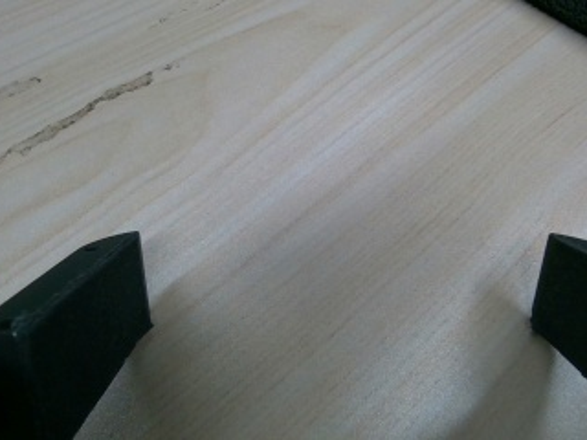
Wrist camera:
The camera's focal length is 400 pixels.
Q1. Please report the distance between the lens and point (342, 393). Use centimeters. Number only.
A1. 9

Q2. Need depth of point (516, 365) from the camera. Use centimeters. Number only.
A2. 9

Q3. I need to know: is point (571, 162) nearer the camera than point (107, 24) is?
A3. Yes.

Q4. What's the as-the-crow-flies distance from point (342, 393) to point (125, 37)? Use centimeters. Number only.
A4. 14

